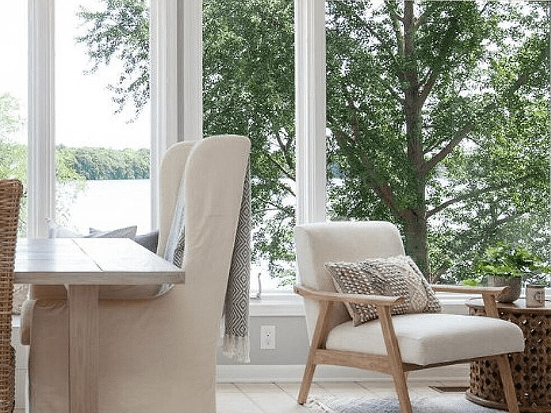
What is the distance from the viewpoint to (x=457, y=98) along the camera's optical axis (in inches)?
213

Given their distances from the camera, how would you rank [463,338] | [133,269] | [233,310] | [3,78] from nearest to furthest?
[133,269], [233,310], [463,338], [3,78]

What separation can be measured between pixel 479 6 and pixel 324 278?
6.05 ft

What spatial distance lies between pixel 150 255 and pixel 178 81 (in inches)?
75.6

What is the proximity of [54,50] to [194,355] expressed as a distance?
2287 millimetres

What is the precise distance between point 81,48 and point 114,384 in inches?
91.1

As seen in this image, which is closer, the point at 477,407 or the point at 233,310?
the point at 233,310

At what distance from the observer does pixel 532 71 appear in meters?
5.52

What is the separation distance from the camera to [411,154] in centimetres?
538

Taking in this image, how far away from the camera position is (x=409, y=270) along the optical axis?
183 inches

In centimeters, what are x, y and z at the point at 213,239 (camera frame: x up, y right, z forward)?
(-11, -21, 331)

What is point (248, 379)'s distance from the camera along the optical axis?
16.7 ft

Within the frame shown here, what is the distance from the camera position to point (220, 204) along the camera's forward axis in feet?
10.8

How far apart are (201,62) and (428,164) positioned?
1.32m

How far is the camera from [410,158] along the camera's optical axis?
5.38 meters

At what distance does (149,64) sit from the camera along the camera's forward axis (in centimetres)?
509

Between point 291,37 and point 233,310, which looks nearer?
point 233,310

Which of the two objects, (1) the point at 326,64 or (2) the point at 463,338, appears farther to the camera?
(1) the point at 326,64

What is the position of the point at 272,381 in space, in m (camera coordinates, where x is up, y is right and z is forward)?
(-0.89, -0.02, 5.13)

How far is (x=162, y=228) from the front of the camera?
387cm

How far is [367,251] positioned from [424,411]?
2.50 ft

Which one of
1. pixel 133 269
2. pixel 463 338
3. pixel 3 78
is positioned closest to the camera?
pixel 133 269

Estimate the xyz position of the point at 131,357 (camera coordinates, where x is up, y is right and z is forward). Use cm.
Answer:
(-50, -48, 328)
